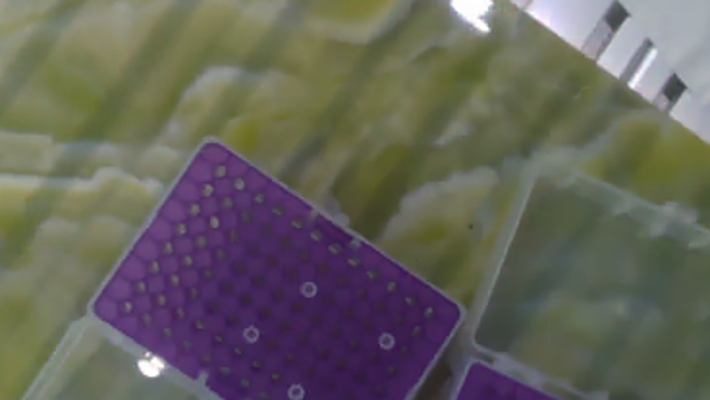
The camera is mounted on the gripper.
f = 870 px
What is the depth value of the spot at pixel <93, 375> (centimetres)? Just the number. 37.6
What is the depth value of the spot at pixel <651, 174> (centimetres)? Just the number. 39.5
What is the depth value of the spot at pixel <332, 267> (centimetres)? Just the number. 34.0
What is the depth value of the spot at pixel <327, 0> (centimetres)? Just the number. 38.7
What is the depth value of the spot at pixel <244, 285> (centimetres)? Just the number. 33.7
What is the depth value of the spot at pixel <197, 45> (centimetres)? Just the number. 38.3
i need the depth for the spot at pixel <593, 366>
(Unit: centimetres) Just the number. 39.0
